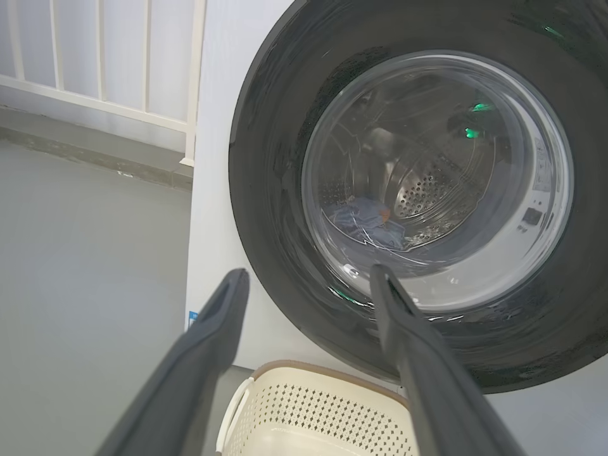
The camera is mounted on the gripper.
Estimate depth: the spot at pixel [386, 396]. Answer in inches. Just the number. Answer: 18.8
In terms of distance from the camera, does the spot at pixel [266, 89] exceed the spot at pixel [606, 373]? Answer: No
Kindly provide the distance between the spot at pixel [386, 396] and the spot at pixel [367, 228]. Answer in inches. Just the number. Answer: 10.3
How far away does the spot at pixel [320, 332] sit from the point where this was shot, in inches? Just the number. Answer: 16.6
